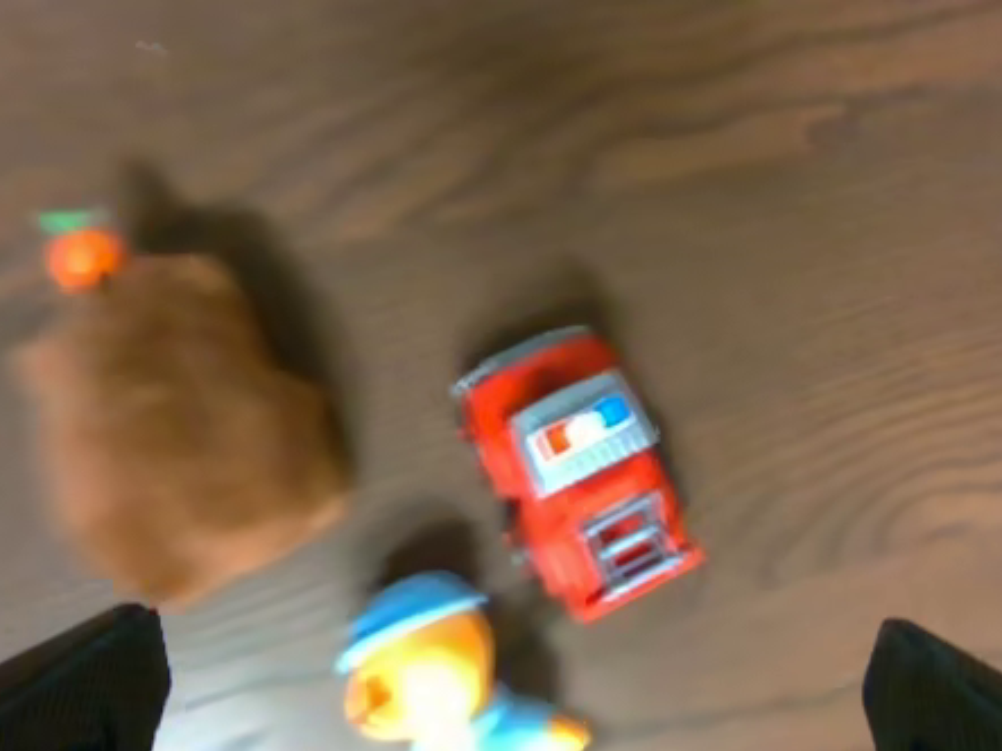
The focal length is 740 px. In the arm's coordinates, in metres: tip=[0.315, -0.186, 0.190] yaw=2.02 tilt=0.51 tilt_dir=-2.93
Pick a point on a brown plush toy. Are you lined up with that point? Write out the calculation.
Brown plush toy: pixel (191, 462)
Spot straight below the gripper: (441, 524)
Error right in the picture ~ -0.076 m
Error up in the picture ~ 0.025 m
Picture right, in the arm's axes = (cos(yaw), sin(yaw)) = (cos(2.02), sin(2.02)) = (-0.434, 0.901)
Picture up, in the arm's axes = (-sin(yaw), cos(yaw)) = (-0.901, -0.434)
Move = error right * picture right + error up * picture up = -0.076 * (-0.434, 0.901) + 0.025 * (-0.901, -0.434) = (0.010, -0.079) m
Goal = tip + move = (0.315, -0.186) + (0.010, -0.079) = (0.325, -0.265) m
Distance to move = sqrt(0.010**2 + (-0.079)**2) = 0.080 m
Lined up (within 0.02 m)? 0.080 >= 0.02, so no
